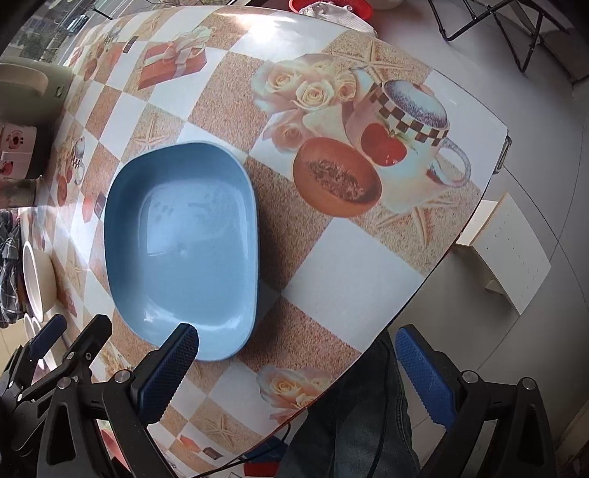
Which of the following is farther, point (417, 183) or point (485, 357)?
point (485, 357)

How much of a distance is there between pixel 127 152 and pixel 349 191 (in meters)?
0.21

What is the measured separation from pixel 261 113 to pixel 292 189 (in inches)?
2.41

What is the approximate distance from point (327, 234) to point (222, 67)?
162 mm

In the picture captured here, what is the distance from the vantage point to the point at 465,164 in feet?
0.39

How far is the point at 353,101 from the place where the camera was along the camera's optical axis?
0.443ft

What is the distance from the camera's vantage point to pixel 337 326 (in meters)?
0.15

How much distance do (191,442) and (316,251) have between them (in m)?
0.28

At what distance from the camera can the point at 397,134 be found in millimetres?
131

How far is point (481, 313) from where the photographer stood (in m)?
0.60

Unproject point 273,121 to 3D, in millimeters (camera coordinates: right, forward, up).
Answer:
(-14, 149, 80)

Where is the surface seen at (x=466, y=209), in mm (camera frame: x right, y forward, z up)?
(108, 122, 21)

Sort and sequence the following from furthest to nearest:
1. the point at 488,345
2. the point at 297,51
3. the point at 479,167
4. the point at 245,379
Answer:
the point at 488,345, the point at 245,379, the point at 297,51, the point at 479,167

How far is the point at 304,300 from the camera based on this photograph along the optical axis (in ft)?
0.50

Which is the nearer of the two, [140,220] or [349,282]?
[349,282]

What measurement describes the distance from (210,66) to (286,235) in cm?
16.1

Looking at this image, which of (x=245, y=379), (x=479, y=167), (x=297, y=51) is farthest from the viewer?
(x=245, y=379)

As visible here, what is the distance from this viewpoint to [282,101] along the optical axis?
14.7 cm

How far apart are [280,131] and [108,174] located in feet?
0.61

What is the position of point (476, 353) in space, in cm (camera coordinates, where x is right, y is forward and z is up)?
(65.0, 60.0, -39.2)

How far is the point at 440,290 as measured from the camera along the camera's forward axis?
638 millimetres

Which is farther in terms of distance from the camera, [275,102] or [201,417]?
[201,417]

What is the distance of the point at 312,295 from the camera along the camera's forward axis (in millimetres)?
151
